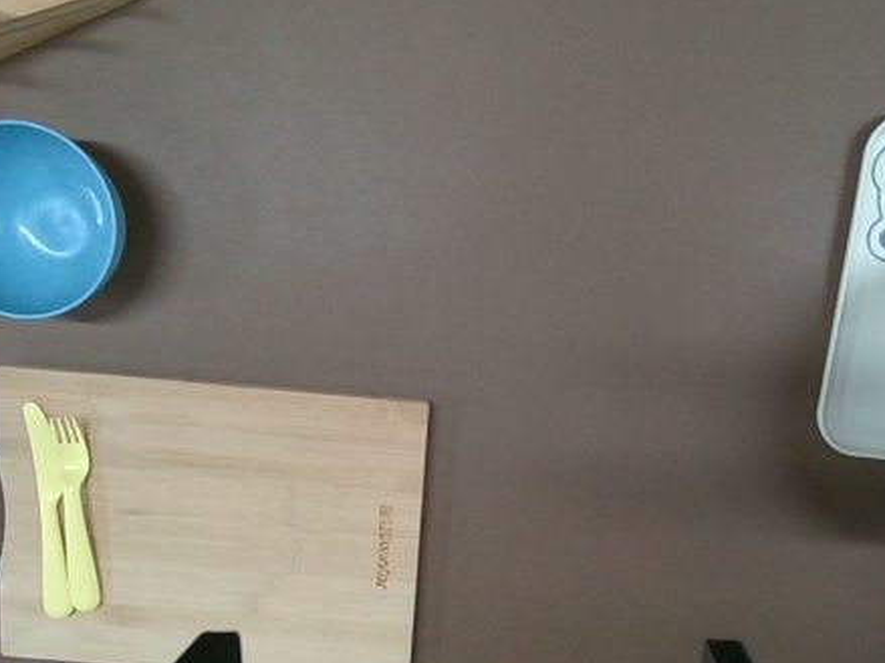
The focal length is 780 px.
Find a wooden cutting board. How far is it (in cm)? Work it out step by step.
Pixel: (255, 510)
Edge pixels: (7, 511), (417, 544)
Span in pixels = sqrt((417 - 7)**2 + (544 - 511)**2) = 411 px
Physical span ~ 32.3 cm
Distance from the camera = focal length * physical span / span in pixels = 780 * 32.3 / 411 = 61.3 cm
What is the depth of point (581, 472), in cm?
62.8
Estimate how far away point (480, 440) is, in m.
0.62
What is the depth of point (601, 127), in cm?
58.7
